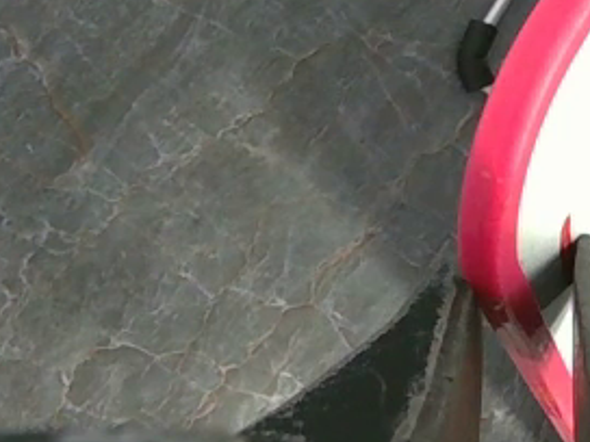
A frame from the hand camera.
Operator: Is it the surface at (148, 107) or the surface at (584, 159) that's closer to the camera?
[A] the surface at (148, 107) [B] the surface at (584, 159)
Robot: [B]
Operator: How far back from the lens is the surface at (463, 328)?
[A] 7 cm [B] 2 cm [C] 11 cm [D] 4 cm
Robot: [C]
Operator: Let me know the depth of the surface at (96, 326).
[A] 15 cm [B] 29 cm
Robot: [B]
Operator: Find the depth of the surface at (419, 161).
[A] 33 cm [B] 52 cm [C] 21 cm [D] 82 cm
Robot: [A]
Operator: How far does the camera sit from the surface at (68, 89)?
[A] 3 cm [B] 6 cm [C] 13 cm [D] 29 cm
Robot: [D]
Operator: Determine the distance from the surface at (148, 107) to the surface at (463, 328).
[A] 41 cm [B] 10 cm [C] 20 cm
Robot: [C]
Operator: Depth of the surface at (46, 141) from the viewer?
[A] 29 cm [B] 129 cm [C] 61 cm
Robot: [A]
